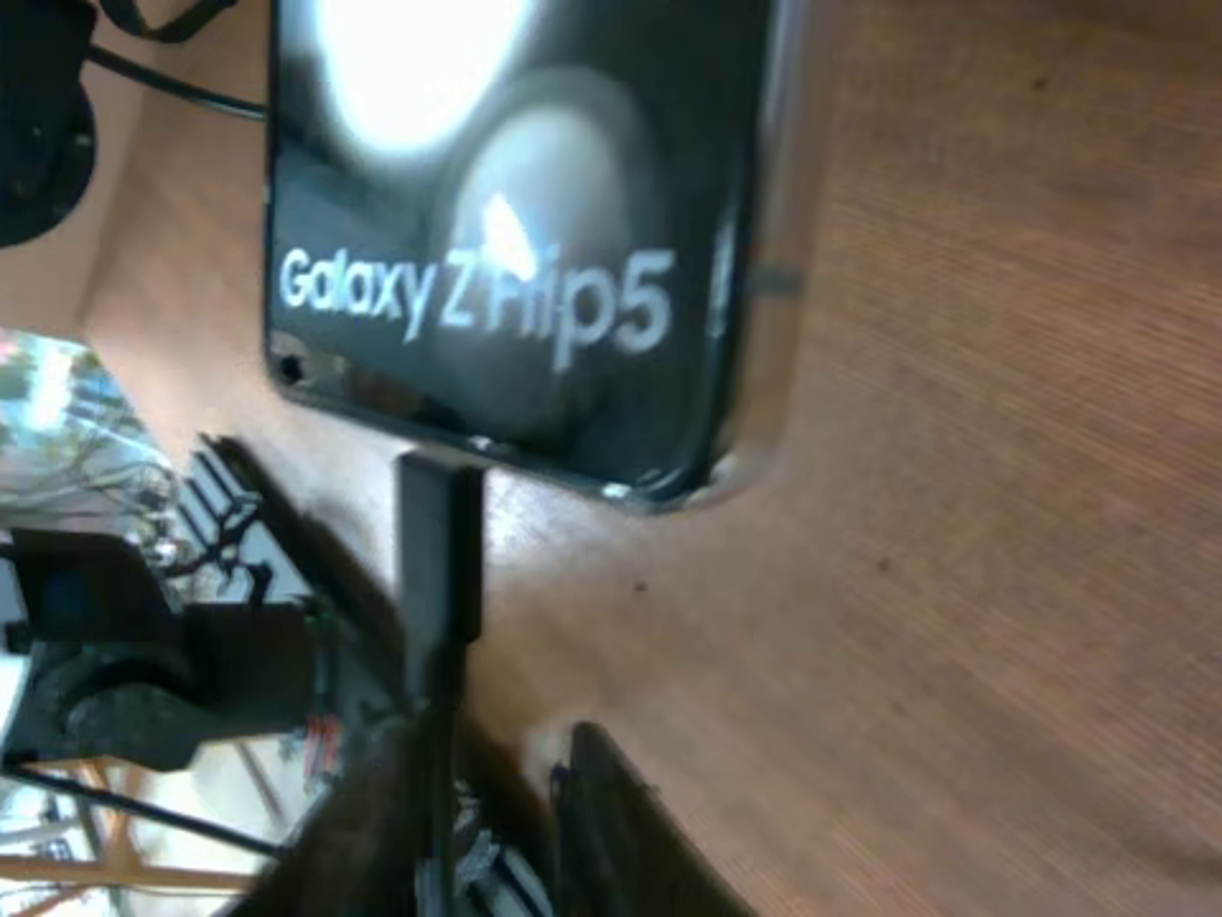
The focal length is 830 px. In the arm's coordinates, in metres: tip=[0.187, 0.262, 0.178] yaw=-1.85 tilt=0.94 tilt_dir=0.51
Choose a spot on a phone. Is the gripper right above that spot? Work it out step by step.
Phone: at (548, 154)
Spot straight below the gripper: (974, 668)
Error right in the picture ≈ 0.029 m, ignoring height (the point only appears left of the landing spot because of the viewpoint)
Error up in the picture ≈ 0.053 m
Picture right, in the arm's axes = (cos(yaw), sin(yaw)) = (cos(-1.85), sin(-1.85)) = (-0.276, -0.961)
Picture up, in the arm's axes = (-sin(yaw), cos(yaw)) = (0.961, -0.276)
Move = error right * picture right + error up * picture up = 0.029 * (-0.276, -0.961) + 0.053 * (0.961, -0.276) = (0.043, -0.042) m
Target = tip + move = (0.187, 0.262) + (0.043, -0.042) = (0.230, 0.220) m
Length of the move = sqrt(0.043^2 + (-0.042)^2) = 0.060 m
Lined up (within 0.02 m)? 0.060 >= 0.02, so no
